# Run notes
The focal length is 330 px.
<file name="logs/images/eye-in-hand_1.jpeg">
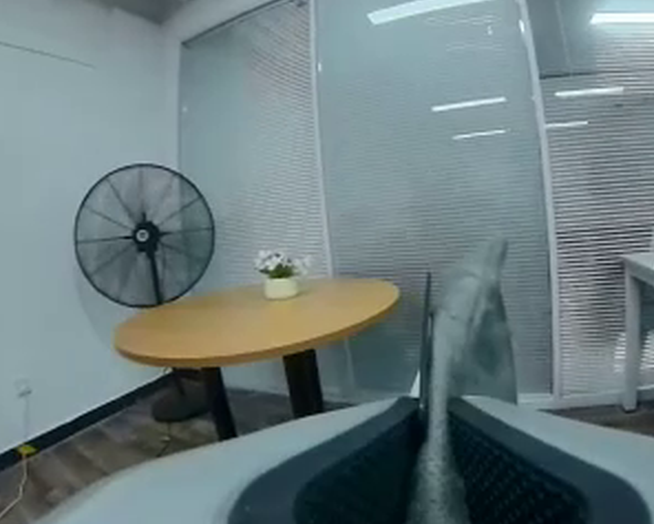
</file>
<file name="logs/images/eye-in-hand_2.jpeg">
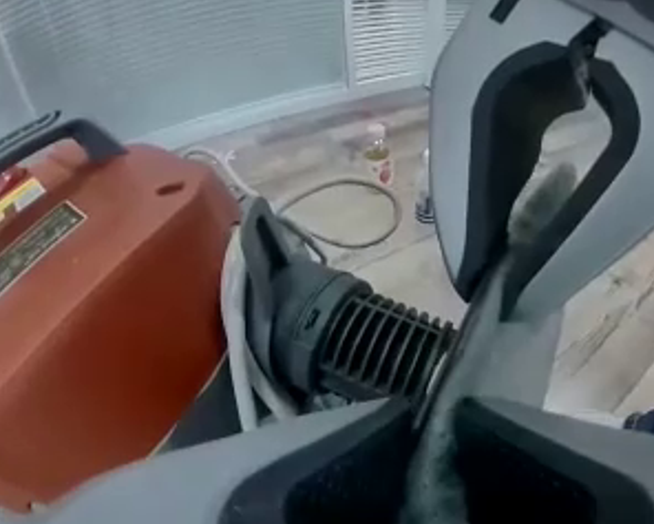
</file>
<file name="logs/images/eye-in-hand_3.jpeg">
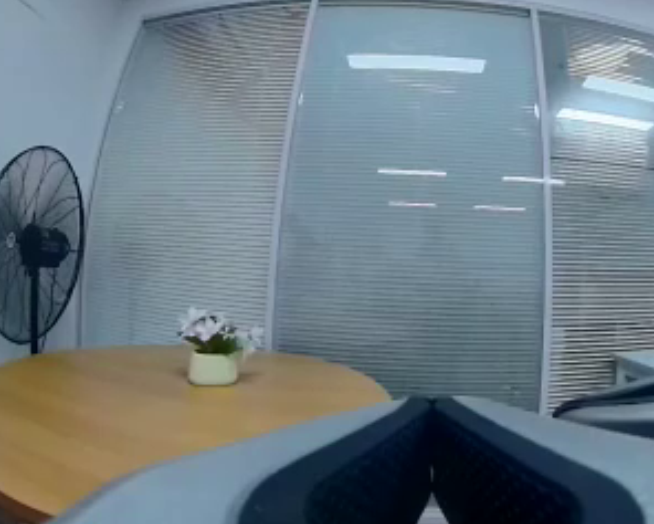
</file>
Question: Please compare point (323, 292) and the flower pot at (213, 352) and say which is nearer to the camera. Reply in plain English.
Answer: In the depth comparison of point (323, 292) and the flower pot at (213, 352), the closer one is the flower pot at (213, 352).

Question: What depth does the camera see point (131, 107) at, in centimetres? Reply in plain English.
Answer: Point (131, 107) sits 165.4 cm from the camera.

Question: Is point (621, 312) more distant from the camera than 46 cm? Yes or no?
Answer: yes

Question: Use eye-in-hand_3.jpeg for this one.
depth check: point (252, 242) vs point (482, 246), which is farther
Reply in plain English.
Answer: Depth comparison of point (252, 242) and point (482, 246): the farther is point (252, 242).

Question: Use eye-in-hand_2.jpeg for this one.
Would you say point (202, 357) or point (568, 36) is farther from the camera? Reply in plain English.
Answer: Comparing point (202, 357) with point (568, 36), the object at greater depth is point (202, 357).

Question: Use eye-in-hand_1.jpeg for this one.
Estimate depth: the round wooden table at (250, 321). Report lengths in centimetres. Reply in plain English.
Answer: The z-distance from the camera to the round wooden table at (250, 321) is 102.4 cm.

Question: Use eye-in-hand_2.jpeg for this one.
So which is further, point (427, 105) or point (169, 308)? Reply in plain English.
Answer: As for point (427, 105) and point (169, 308), the farther away is point (427, 105).

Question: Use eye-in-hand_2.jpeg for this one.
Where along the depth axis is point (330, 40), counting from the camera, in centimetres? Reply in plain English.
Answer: Point (330, 40) sits 106.7 cm from the camera.

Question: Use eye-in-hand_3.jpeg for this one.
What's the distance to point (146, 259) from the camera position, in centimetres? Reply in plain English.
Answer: The depth of point (146, 259) is 154.8 cm.

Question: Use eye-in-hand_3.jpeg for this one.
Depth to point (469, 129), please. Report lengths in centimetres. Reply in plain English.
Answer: The camera is separated from point (469, 129) by 121.9 cm.

